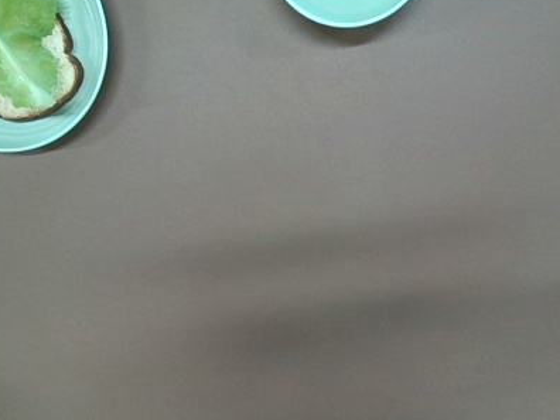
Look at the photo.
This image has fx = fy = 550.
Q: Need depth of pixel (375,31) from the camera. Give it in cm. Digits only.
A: 49.9
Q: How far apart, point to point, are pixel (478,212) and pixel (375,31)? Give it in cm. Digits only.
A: 19.3
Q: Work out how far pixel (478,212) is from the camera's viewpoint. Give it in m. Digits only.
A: 0.517
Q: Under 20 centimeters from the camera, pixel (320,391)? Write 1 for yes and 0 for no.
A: 0
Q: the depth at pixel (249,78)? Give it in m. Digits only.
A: 0.512
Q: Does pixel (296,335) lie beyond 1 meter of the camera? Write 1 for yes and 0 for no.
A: 0
